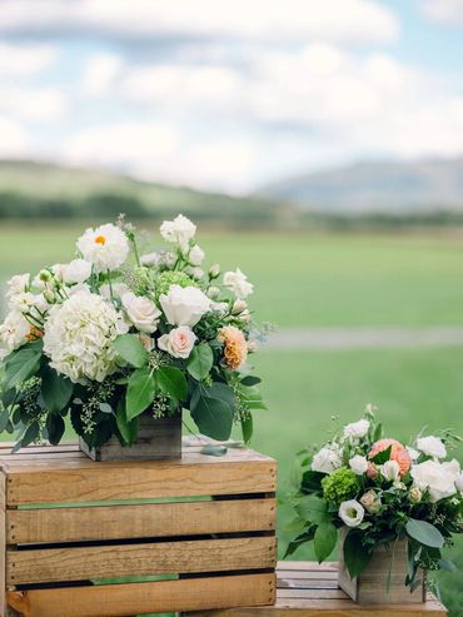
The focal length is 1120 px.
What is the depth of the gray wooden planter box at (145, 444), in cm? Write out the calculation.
Opposite edges: (78, 440), (181, 436)
Physical size ≈ 31.5 cm
Size in the image = √((181 - 78)² + (440 - 436)²) = 103 px
Distance from the camera = focal length × physical size / size in the image = 1120 × 31.5 / 103 = 342.5 cm
